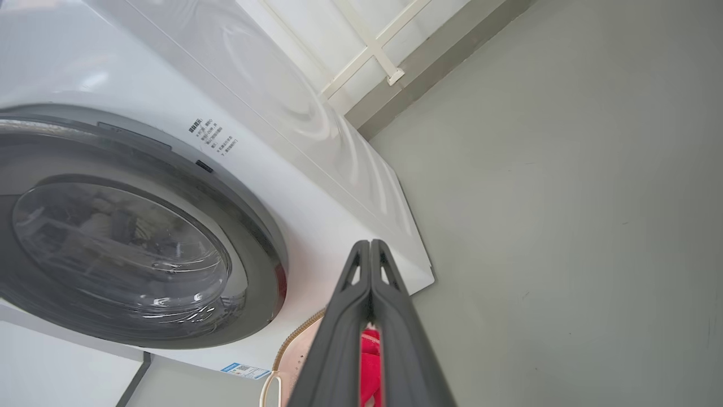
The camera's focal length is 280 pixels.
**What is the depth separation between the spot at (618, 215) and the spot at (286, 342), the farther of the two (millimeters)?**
169 mm

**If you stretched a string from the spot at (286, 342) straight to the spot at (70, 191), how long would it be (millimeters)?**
425 mm

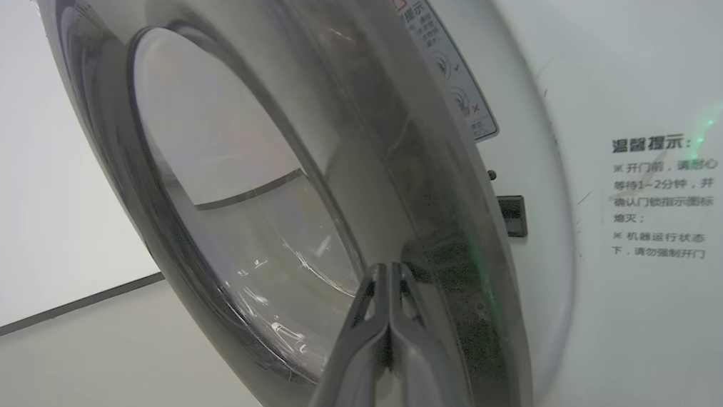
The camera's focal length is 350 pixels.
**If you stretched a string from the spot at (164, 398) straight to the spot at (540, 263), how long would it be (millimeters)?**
922 mm

